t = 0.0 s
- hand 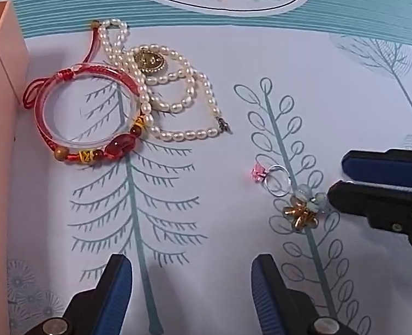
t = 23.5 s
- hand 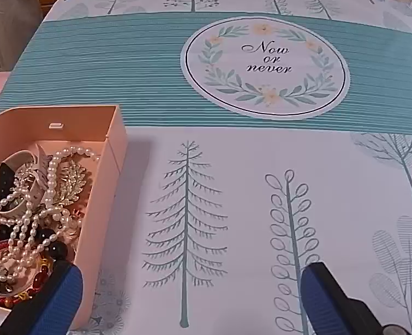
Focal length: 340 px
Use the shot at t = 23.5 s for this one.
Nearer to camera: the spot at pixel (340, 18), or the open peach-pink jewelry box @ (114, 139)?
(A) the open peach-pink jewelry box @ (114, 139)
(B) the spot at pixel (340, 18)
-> A
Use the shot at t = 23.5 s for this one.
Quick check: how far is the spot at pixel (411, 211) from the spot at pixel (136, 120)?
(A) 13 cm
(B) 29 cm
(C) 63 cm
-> B
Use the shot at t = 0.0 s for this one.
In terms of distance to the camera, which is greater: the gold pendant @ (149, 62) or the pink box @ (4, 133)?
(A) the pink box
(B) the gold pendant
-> B
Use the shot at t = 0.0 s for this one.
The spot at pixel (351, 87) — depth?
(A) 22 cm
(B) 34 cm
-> A
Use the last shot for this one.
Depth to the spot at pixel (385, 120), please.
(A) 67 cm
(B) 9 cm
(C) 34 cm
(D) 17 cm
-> C
